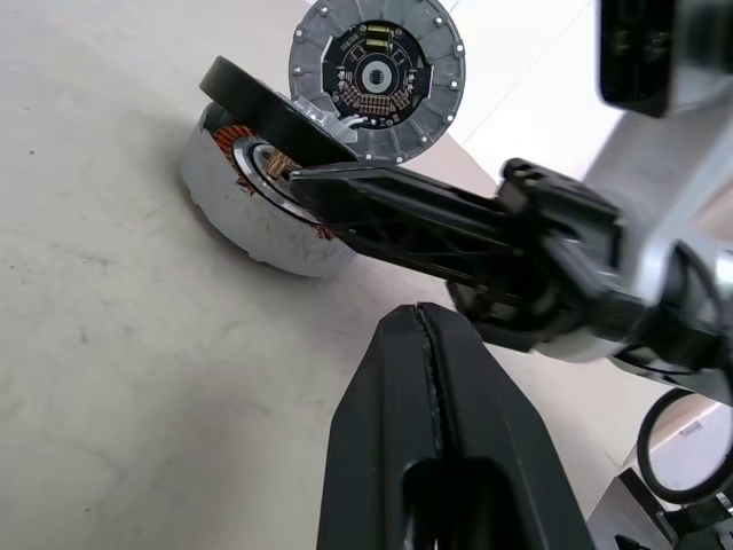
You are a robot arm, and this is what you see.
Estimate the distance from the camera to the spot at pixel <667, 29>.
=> The depth is 0.121 m.
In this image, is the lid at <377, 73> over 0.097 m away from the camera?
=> Yes.
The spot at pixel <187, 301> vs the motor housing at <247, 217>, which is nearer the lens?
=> The spot at pixel <187, 301>, it seems.
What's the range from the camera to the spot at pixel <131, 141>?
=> Roughly 0.184 m.
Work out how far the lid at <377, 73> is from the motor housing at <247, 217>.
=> Best guess: 0.107 m.
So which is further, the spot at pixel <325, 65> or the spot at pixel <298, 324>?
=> the spot at pixel <325, 65>
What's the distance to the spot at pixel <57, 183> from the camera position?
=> About 0.145 m from the camera.
